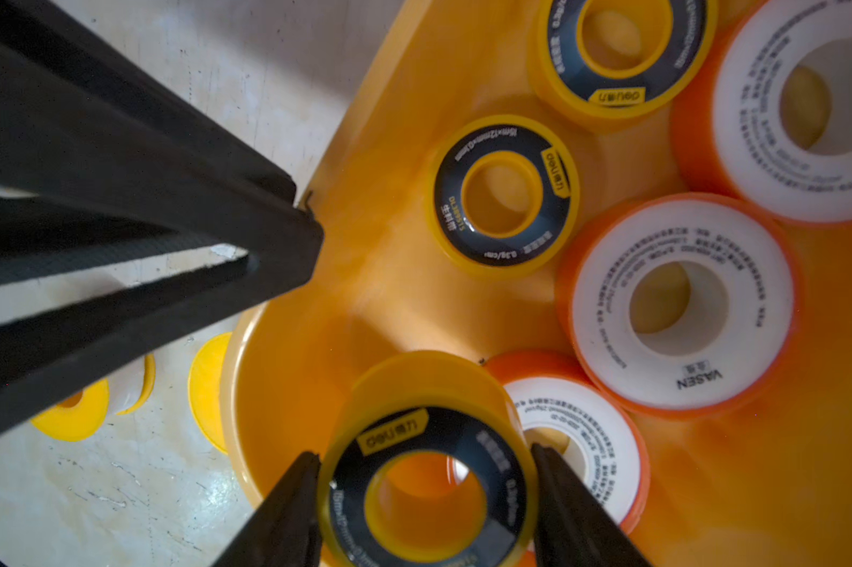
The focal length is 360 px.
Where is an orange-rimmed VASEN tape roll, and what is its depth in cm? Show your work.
Location: (689, 367)
Endpoints: (662, 198), (700, 414)
Size in the image = √((700 − 662)² + (414 − 198)²) = 219 px
Real size ≈ 7.1 cm
Depth = focal length × real size ÷ size in the image = 360 × 7.1 ÷ 219 = 11.7 cm
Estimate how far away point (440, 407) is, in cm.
8.4
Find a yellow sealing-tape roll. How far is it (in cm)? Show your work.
Location: (421, 536)
Endpoints: (319, 473), (536, 473)
Size in the image = 536 − 319 = 217 px
Real size ≈ 5.1 cm
Depth = focal length × real size ÷ size in the image = 360 × 5.1 ÷ 217 = 8.5 cm
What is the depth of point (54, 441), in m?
0.214
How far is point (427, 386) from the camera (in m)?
0.087
